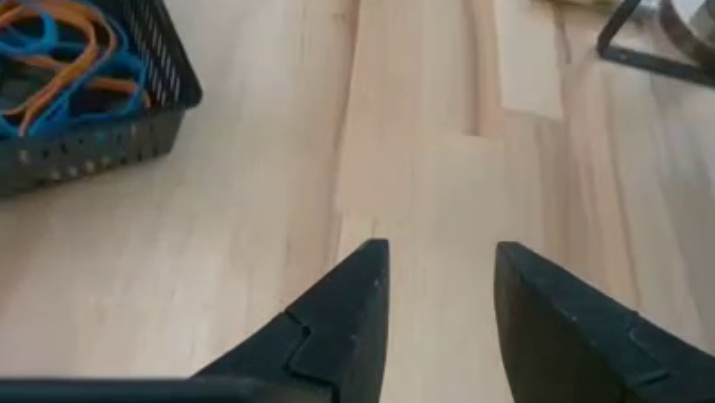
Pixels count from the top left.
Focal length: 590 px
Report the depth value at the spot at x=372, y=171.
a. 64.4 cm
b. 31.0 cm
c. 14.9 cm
b

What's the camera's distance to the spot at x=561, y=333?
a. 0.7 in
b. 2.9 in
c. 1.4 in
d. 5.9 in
b

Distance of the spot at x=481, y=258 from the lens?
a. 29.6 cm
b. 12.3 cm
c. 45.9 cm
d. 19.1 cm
a

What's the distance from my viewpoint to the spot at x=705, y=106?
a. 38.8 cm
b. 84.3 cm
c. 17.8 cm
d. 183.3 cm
a

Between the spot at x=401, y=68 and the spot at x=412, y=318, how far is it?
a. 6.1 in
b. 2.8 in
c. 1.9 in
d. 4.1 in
a

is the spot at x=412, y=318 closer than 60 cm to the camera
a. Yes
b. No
a

